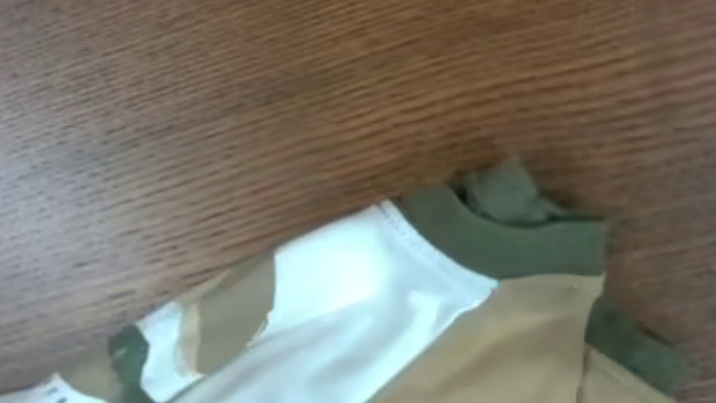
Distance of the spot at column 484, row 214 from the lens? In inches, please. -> Roughly 7.5 inches.
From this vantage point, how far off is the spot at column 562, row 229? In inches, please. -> Estimated at 7.5 inches.
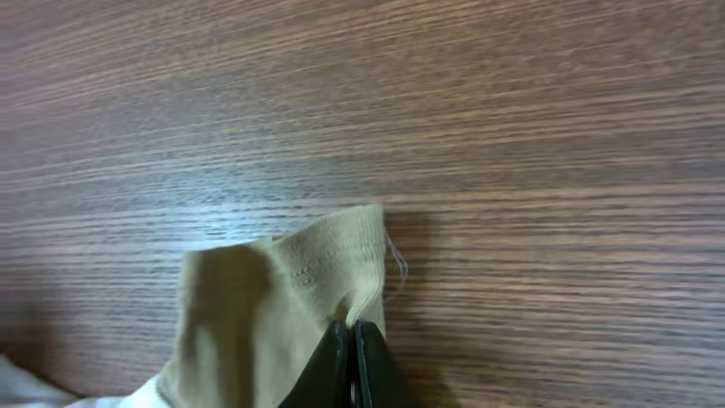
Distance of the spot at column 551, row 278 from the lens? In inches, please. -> Roughly 3.6 inches.
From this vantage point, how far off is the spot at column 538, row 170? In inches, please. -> Estimated at 3.9 inches.
